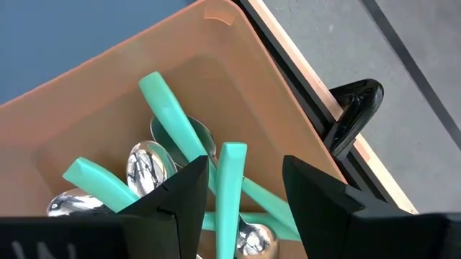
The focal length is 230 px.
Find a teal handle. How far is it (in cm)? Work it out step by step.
Pixel: (87, 175)
Endpoints: (94, 196), (110, 172)
Apparent size = √((110 - 94)² + (196 - 172)²) = 29 px
Actual size ≈ 1.9 cm
Depth = focal length · actual size / apparent size = 230 · 1.9 / 29 = 15.1 cm
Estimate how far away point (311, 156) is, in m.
0.168
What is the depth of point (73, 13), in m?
0.191
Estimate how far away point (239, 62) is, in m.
0.183
